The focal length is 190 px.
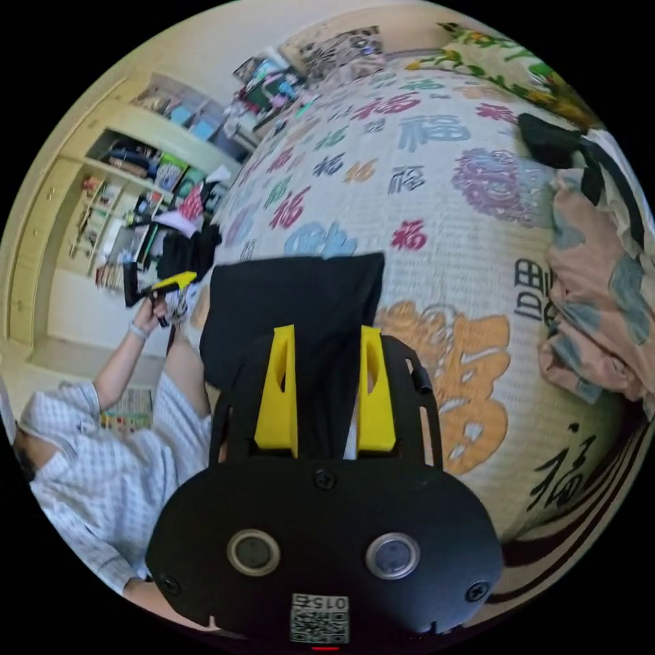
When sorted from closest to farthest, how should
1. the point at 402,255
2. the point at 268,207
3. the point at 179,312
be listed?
the point at 402,255
the point at 268,207
the point at 179,312

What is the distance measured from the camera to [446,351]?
0.533 feet

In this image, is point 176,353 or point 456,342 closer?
point 456,342

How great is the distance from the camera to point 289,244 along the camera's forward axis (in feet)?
1.054

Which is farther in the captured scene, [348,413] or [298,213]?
[298,213]

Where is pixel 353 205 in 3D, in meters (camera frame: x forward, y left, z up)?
(0.256, -0.039, 0.196)

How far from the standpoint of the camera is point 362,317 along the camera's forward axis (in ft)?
0.714

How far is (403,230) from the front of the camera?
20.6 cm

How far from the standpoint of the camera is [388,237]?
0.216m

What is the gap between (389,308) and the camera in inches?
7.99

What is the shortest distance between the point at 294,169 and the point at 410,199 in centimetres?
36.9

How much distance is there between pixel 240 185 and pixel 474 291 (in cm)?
97.1

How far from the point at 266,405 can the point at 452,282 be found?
195 millimetres

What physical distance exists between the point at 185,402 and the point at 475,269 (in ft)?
2.097

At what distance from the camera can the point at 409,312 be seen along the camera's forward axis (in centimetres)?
18.9

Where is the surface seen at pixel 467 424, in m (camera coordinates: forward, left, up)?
(0.136, -0.128, -0.084)

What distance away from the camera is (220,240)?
55.8 cm

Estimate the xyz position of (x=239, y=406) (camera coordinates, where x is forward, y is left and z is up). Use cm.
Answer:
(7.0, 3.6, -3.0)

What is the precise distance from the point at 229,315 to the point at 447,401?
420 millimetres

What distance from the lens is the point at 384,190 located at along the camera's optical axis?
0.751 ft

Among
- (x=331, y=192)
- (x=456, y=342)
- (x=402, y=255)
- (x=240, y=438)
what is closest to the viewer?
(x=240, y=438)

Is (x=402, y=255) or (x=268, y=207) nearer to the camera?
(x=402, y=255)

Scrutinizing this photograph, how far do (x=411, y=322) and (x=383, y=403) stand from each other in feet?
0.449
